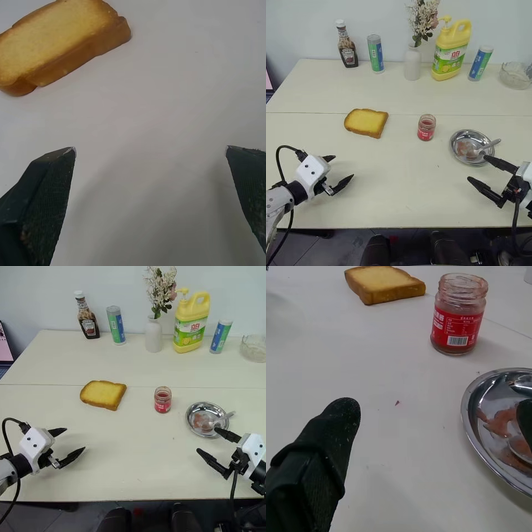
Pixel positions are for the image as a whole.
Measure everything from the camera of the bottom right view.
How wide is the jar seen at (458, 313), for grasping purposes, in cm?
Roughly 5.8 cm

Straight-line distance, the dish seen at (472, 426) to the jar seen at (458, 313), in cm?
Roughly 13.4 cm

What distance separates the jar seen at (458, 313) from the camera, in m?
Roughly 0.261 m

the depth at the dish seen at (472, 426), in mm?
Roughly 190 mm

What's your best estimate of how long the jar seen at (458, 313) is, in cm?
Roughly 9.2 cm

